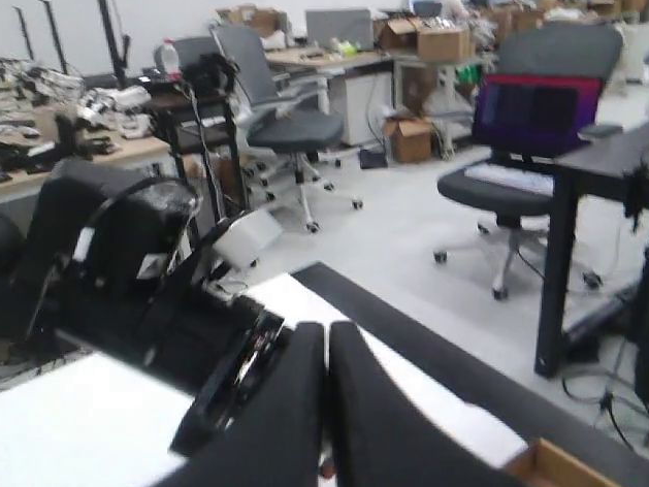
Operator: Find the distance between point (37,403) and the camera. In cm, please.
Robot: Approximately 67.7 cm.
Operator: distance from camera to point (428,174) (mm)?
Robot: 3137 mm.
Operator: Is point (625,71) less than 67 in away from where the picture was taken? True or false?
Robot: false
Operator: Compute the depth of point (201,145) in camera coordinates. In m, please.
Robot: Point (201,145) sits about 2.043 m away.
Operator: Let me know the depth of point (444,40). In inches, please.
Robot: I'd say 119.7 in.
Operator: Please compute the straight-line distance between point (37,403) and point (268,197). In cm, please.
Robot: About 235.2 cm apart.
